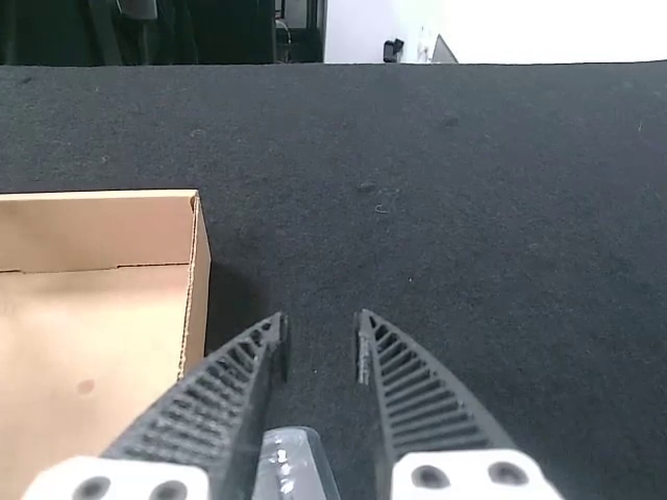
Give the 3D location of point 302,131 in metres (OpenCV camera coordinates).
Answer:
(-0.019, -0.087, 0.365)

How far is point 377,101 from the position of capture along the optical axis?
15.53 inches

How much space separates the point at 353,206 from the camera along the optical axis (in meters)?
0.31

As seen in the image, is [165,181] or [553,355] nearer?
[553,355]

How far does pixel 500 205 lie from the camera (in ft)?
1.05

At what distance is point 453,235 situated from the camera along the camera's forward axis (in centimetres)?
30.0

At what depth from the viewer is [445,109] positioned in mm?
389

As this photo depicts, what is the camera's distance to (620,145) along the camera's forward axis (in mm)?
368

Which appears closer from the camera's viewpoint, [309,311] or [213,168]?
[309,311]

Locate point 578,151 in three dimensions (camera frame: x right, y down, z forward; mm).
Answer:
(191, -71, 360)

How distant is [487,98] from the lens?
15.82 inches

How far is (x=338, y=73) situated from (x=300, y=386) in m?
0.29

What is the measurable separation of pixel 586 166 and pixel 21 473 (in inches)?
15.40

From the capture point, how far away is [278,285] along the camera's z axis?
272 mm

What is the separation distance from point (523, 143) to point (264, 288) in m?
0.23

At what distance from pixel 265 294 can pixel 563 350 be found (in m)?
0.16
